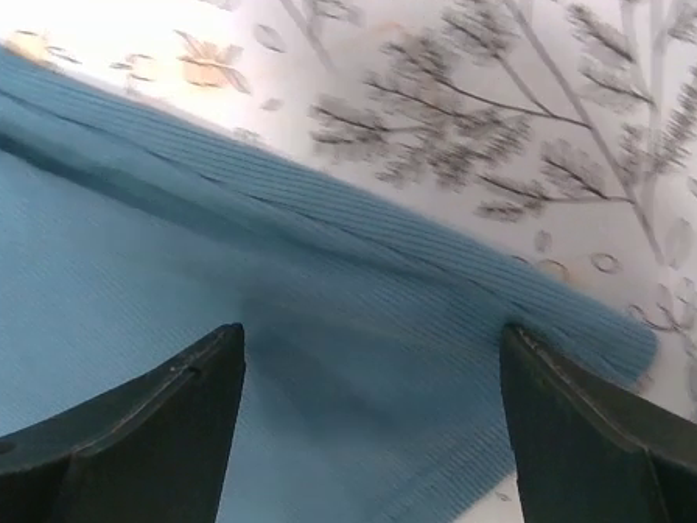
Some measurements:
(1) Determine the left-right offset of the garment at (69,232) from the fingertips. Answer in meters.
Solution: left: 0.077
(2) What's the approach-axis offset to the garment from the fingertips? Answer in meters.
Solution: 0.023
